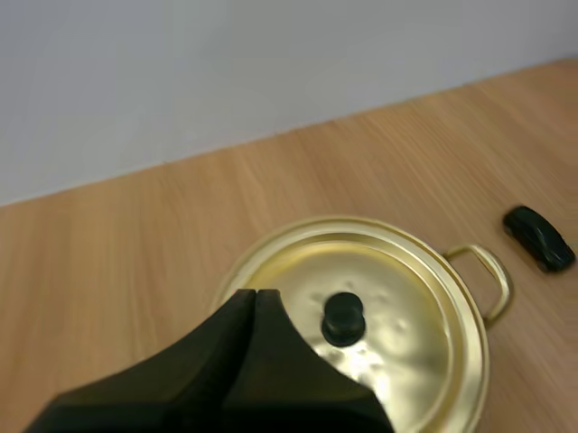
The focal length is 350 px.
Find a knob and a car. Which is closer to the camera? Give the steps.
Knob: at (343, 317), depth ≈ 21.0 cm
Car: at (539, 236), depth ≈ 31.0 cm
Comparison: 21.0 < 31.0
Closer to the camera: knob
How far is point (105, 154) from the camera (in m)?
0.398
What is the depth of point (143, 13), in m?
0.305
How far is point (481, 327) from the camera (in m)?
0.214
